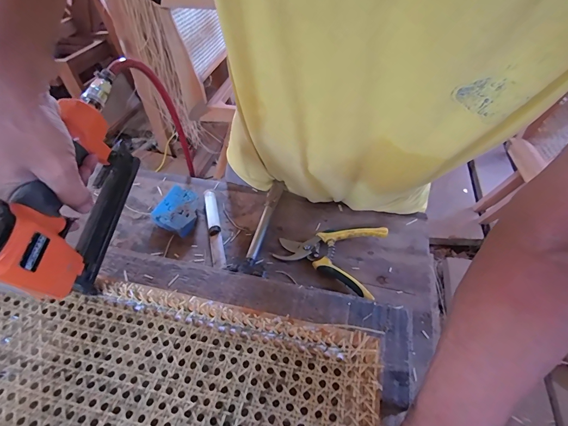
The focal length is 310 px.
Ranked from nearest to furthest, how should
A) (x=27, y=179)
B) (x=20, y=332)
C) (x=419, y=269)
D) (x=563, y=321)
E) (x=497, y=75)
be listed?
1. (x=497, y=75)
2. (x=563, y=321)
3. (x=27, y=179)
4. (x=20, y=332)
5. (x=419, y=269)

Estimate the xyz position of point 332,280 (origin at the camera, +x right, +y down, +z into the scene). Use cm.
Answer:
(7.9, 11.0, 51.2)

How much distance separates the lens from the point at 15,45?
258 millimetres

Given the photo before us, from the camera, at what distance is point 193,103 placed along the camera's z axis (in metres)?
1.572

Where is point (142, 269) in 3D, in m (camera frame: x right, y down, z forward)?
(-0.199, 0.079, 0.442)

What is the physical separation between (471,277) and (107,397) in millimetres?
362

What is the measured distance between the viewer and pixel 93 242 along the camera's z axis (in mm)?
374

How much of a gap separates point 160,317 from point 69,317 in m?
0.109

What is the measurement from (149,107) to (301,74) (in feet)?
6.014

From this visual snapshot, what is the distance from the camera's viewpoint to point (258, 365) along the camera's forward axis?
12.87 inches

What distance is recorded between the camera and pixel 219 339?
0.348 metres

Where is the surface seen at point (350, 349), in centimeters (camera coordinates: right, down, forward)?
(7.0, 14.4, 33.1)

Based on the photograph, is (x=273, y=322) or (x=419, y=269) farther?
(x=419, y=269)

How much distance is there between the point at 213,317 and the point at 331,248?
0.807 ft

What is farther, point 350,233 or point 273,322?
point 350,233

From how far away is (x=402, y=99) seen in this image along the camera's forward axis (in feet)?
0.752

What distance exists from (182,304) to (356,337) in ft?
0.653

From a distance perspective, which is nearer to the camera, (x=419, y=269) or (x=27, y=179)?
(x=27, y=179)

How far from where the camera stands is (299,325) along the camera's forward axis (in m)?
0.343

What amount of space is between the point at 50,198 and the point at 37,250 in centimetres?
5.8

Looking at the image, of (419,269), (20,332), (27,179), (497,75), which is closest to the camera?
(497,75)

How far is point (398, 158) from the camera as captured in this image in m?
0.307

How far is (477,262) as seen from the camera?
0.282 metres
